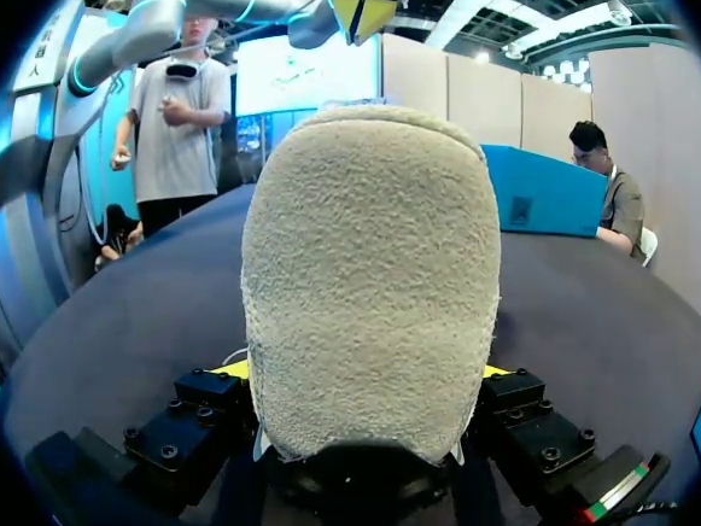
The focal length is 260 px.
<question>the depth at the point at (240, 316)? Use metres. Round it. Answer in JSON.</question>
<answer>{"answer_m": 0.18}</answer>
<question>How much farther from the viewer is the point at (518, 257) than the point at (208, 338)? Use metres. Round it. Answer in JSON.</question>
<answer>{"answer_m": 0.11}</answer>
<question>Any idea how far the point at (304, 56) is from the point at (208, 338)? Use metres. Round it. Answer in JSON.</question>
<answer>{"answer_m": 1.98}</answer>
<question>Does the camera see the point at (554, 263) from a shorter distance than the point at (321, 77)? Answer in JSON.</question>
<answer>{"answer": true}</answer>
